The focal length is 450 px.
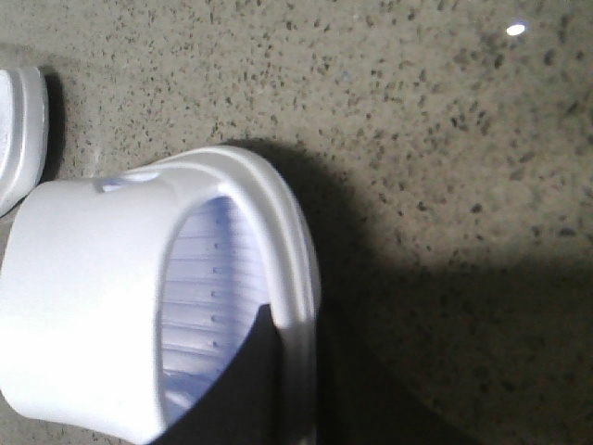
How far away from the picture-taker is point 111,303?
129 millimetres

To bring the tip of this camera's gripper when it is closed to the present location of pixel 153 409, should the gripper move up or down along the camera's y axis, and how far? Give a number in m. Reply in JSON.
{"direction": "down", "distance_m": 0.020}

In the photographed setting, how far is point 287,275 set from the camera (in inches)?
4.18

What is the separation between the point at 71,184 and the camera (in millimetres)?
166

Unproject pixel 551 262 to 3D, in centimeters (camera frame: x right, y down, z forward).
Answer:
(5.3, 1.1, 9.7)

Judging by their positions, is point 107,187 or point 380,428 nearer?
point 380,428

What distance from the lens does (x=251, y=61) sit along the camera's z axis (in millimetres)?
163

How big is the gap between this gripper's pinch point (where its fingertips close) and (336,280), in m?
0.02

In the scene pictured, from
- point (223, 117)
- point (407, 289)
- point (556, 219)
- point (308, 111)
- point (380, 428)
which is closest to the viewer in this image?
point (380, 428)

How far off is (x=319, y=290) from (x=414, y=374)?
0.03 meters

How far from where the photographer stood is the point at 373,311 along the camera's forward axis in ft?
0.42

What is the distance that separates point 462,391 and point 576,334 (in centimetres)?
3.0

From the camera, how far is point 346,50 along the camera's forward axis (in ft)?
0.44

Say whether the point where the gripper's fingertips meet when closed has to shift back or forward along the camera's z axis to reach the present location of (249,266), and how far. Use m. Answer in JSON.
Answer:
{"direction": "forward", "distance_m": 0.029}

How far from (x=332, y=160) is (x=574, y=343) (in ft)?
0.25

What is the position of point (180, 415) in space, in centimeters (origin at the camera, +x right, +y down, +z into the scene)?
(-3.5, 6.0, 13.5)

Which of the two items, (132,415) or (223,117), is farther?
(223,117)

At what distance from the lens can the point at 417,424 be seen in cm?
6.5

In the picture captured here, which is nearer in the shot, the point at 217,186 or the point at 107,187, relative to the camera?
the point at 217,186

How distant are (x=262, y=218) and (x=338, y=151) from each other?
3.7cm

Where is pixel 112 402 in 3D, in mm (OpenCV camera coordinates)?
(-52, 53, 128)

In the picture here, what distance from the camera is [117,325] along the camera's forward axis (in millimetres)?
127

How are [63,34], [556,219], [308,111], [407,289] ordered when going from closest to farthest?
[556,219], [407,289], [308,111], [63,34]

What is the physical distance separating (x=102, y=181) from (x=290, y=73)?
0.08 meters

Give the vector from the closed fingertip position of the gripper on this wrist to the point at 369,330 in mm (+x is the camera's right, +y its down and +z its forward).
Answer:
(19, 1, 11)

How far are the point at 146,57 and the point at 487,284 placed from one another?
0.591ft

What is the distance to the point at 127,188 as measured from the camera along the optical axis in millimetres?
148
